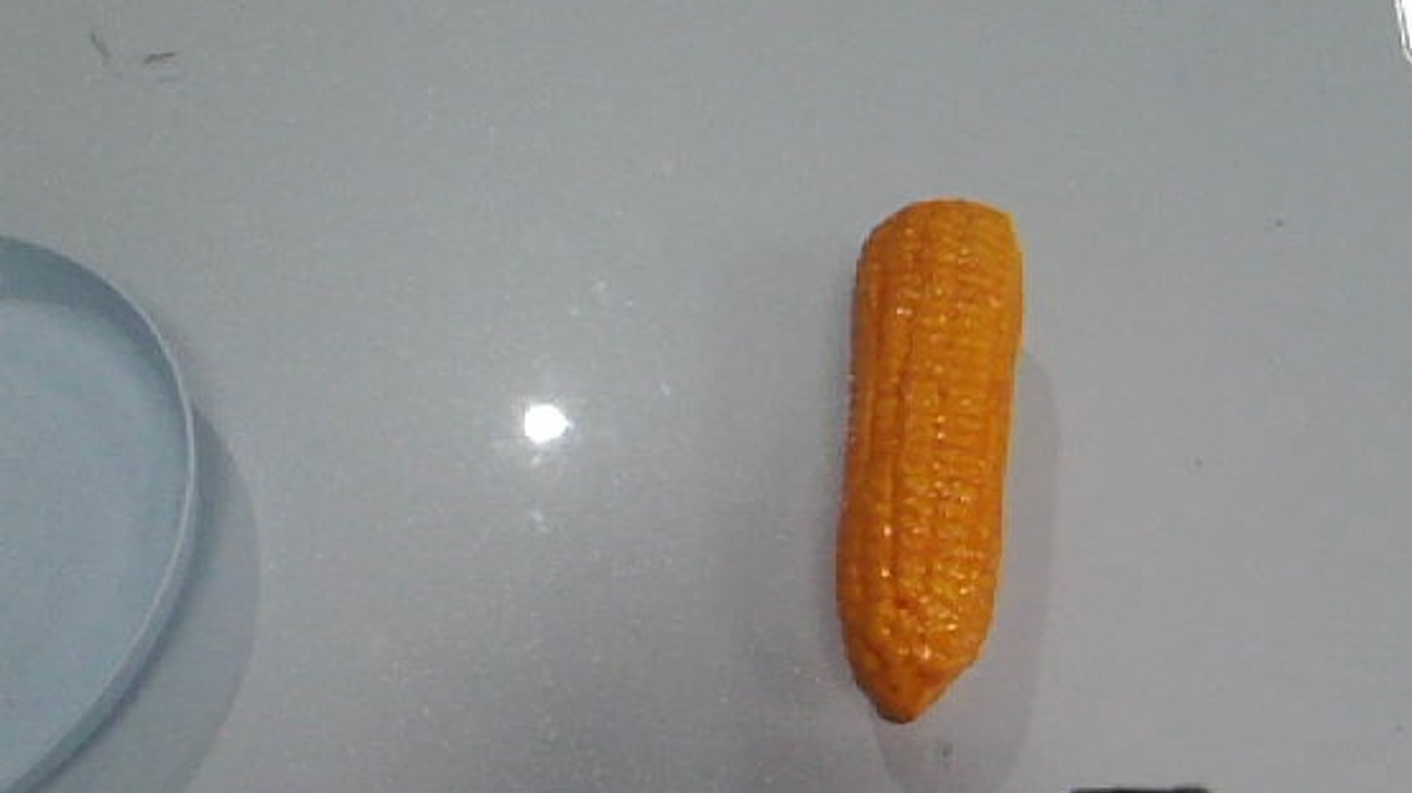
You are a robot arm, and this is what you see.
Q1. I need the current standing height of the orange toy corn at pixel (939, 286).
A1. 4.5 cm.

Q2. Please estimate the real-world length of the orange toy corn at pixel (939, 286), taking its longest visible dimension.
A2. 13.1 cm.

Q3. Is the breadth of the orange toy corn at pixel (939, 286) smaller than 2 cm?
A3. No.

